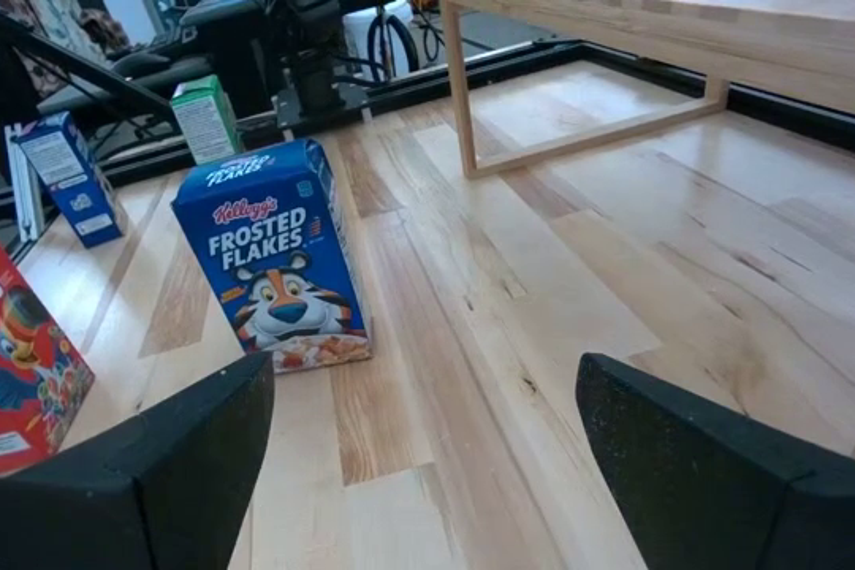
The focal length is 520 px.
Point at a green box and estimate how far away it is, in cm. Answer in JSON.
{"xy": [201, 103], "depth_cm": 47.6}
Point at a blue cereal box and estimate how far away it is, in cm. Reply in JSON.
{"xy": [257, 211], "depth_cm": 25.3}
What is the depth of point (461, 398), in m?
0.265
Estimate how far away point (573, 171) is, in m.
0.439
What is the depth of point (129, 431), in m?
0.070
